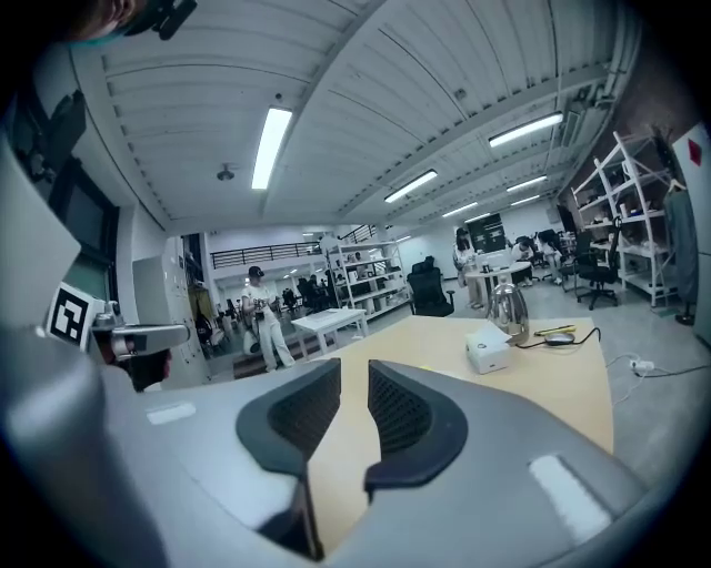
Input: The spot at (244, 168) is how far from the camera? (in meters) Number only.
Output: 1.762
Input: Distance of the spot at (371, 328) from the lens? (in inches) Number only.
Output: 134.6
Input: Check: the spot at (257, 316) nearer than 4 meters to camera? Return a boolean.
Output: True
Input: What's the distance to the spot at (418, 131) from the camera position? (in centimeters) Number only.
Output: 179.7
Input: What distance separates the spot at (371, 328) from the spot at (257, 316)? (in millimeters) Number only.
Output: 2215
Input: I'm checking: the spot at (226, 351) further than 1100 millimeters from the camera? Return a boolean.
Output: True
